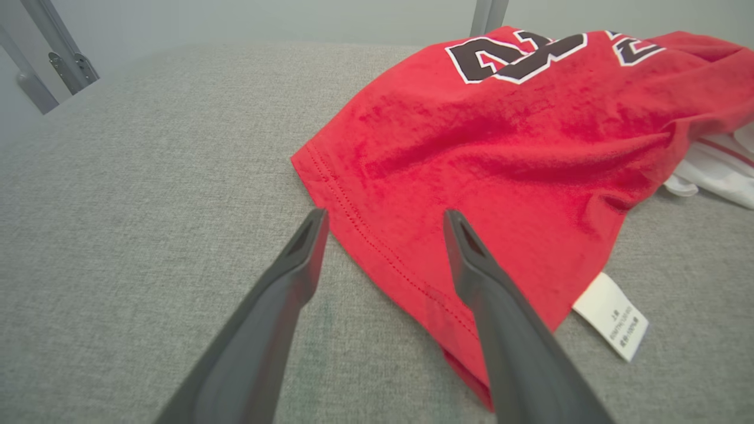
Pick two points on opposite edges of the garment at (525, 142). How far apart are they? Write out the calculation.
True span ≈ 17.7 cm
Endpoints: (422, 49), (619, 228)
Span in the image = sqrt((619 - 422)^2 + (228 - 49)^2) = 266 px
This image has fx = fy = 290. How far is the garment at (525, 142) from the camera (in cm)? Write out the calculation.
Distance from the camera = focal length * true span / span in the image = 290 * 17.7 / 266 = 19.3 cm
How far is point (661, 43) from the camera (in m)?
0.198
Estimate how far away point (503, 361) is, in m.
0.061
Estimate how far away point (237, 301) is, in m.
0.136
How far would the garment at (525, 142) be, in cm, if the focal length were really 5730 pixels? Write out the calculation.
Distance from the camera = focal length * true span / span in the image = 5730 * 17.7 / 266 = 381.3 cm
